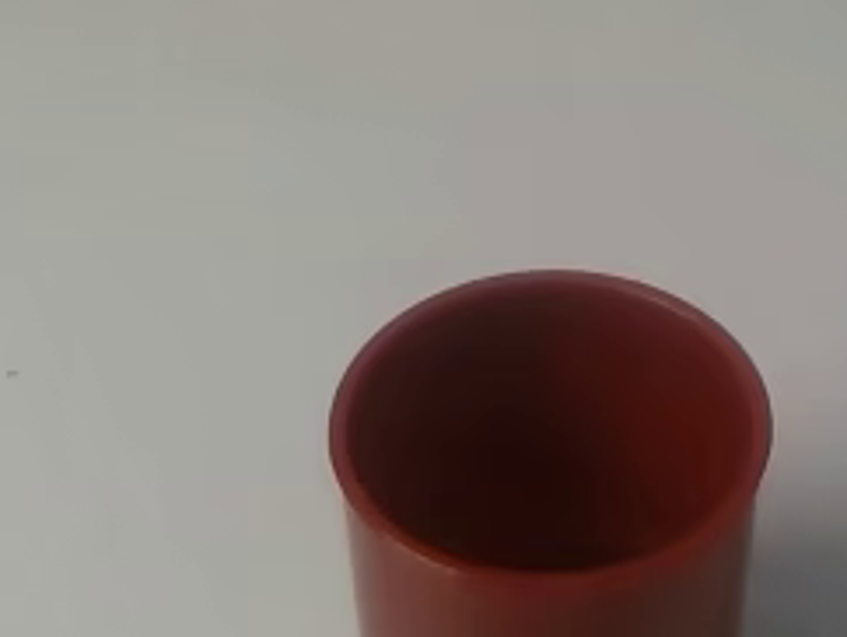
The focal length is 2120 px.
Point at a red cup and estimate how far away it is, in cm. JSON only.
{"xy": [547, 439], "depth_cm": 43.1}
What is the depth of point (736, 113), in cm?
56.1
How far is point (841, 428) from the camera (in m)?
0.491
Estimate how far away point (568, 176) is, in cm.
55.5
